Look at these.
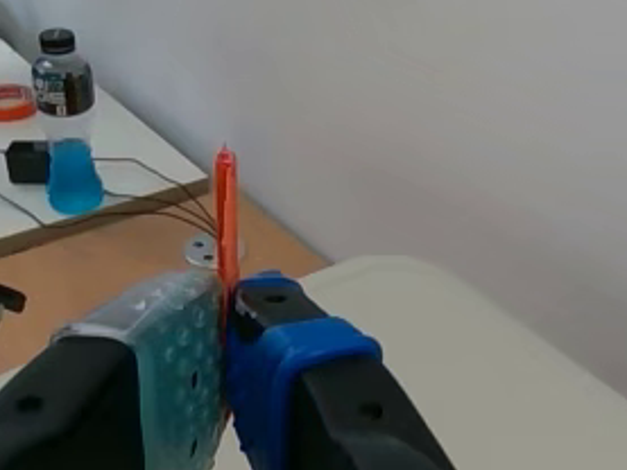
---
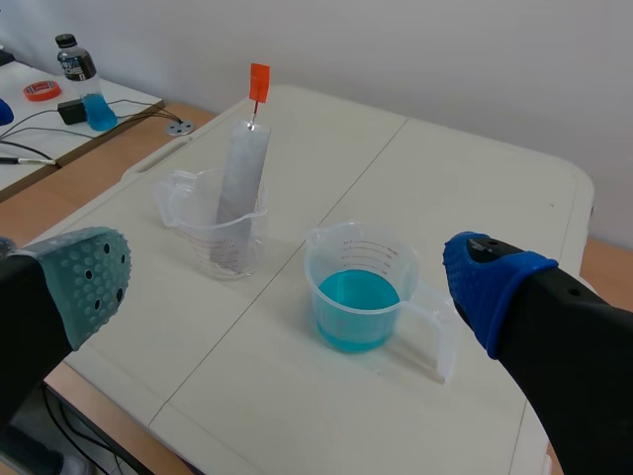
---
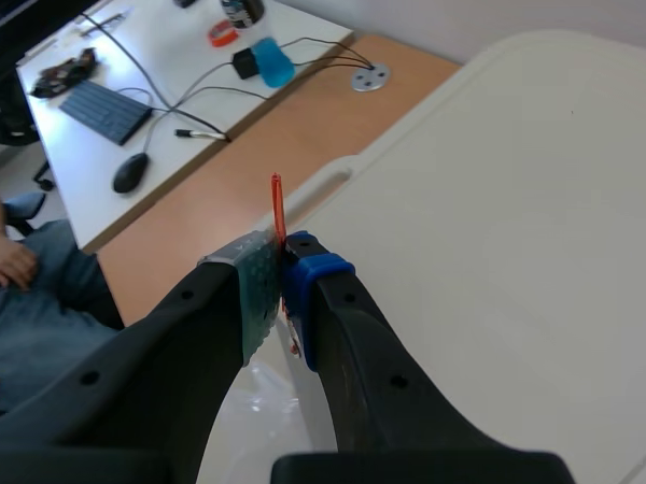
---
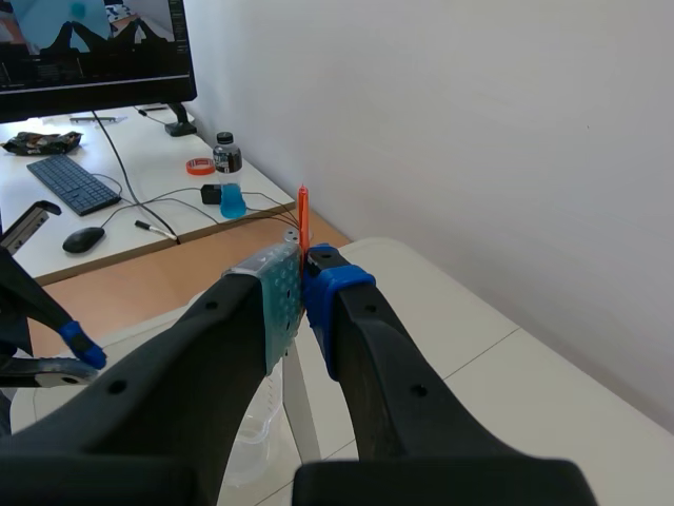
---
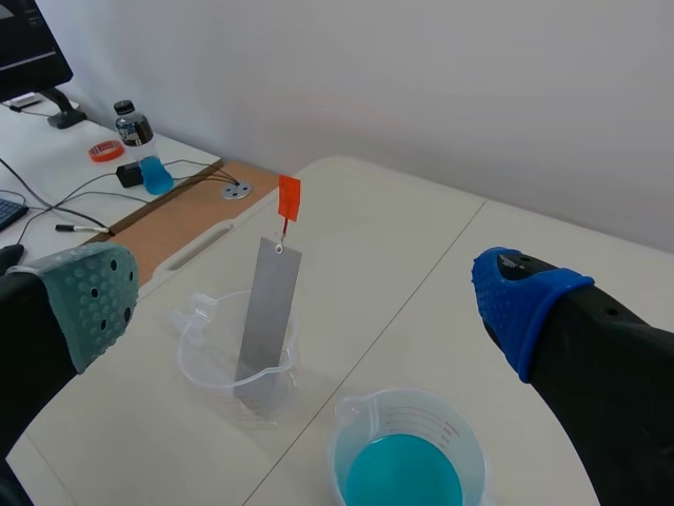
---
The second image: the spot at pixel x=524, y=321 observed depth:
0.084 meters.
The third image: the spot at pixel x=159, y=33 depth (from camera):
1.222 meters.
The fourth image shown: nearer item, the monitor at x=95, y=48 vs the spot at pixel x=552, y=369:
The spot at pixel x=552, y=369.
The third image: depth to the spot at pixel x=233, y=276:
0.100 meters.
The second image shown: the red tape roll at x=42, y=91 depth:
1.128 meters.
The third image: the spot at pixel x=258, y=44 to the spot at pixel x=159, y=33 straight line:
0.584 meters.
